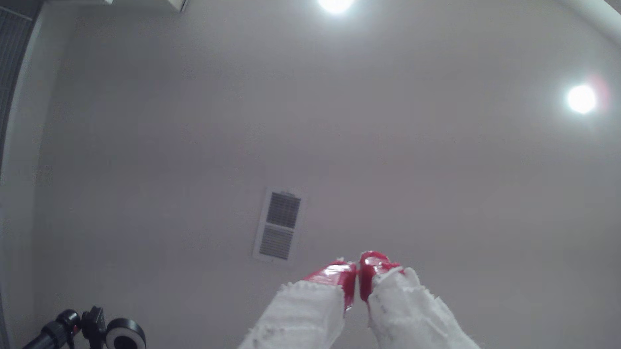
depth of the surface at (136, 233): 1.50 m
the surface at (594, 331) distance from lens: 1.51 m
estimated depth of the surface at (467, 121): 1.52 m
estimated depth of the surface at (407, 253): 1.51 m
viewer distance to the surface at (348, 19): 1.52 m
